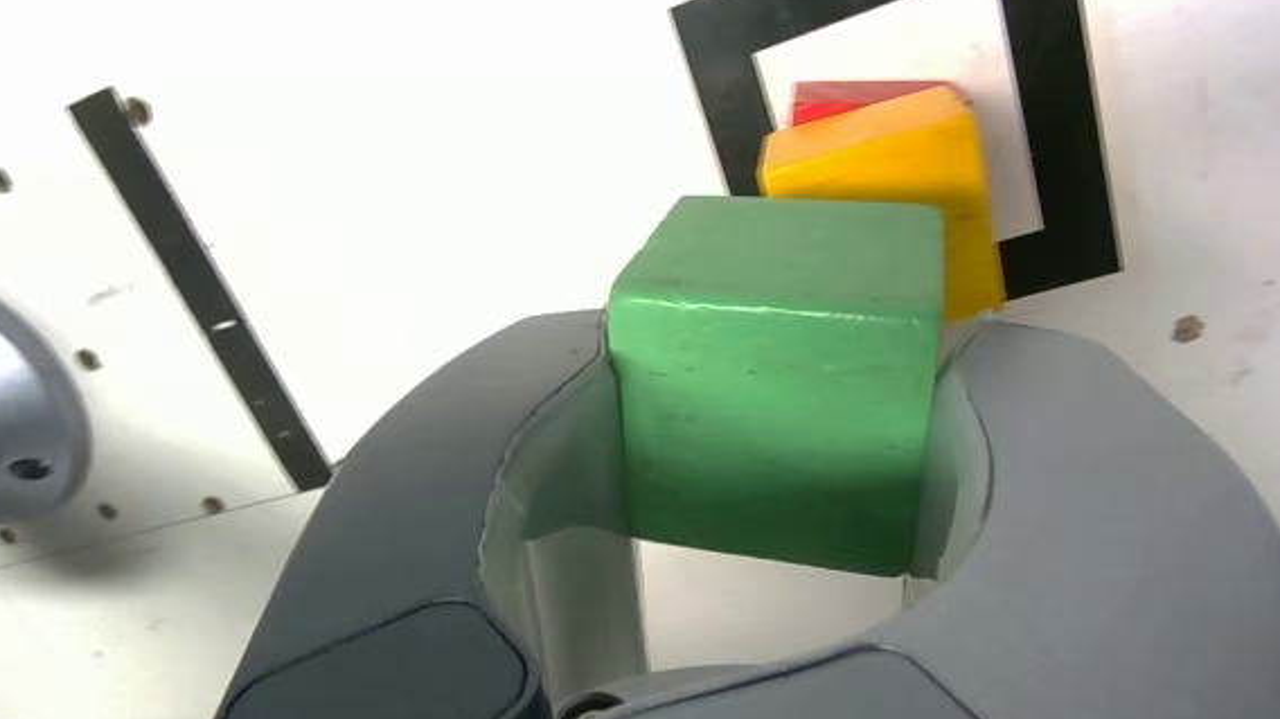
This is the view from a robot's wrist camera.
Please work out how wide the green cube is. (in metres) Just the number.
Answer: 0.037
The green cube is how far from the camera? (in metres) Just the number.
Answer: 0.103
